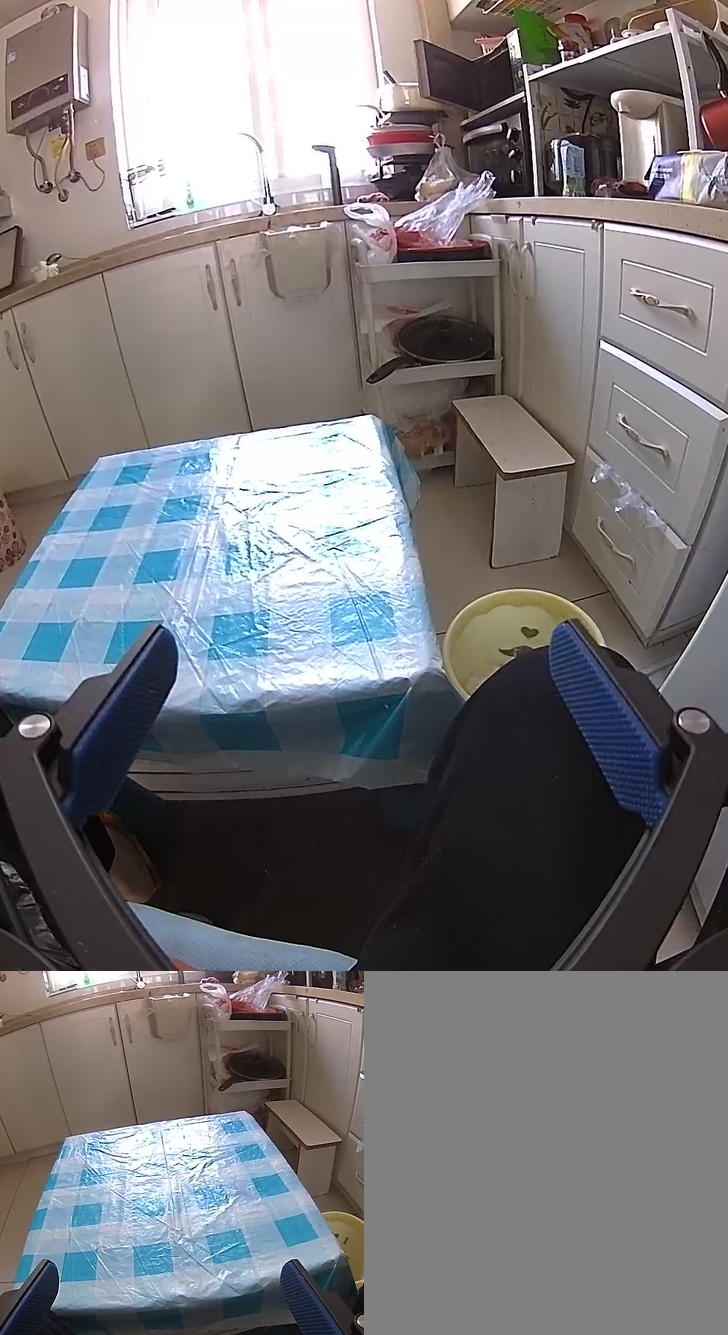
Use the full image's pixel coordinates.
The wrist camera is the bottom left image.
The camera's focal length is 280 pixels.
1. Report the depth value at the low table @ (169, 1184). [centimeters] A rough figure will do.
51 cm
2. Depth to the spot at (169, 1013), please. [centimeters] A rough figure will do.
106 cm
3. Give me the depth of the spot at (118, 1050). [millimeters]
1230 mm
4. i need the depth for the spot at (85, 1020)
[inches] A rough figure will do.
44 in
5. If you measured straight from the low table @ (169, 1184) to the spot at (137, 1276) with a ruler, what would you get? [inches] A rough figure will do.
8 in
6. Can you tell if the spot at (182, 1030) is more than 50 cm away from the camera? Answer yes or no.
Yes
